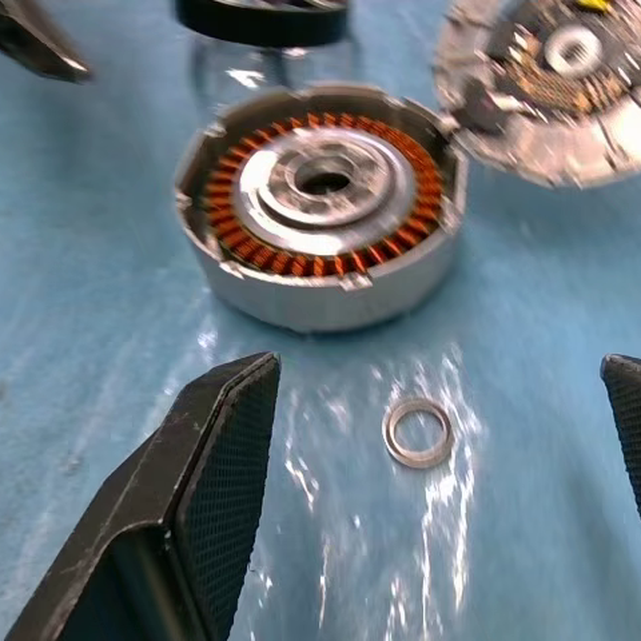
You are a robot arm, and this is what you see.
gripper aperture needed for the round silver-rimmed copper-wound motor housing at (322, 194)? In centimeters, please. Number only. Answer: 8.7
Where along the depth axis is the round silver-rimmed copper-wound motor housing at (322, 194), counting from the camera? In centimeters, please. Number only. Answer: 17.1
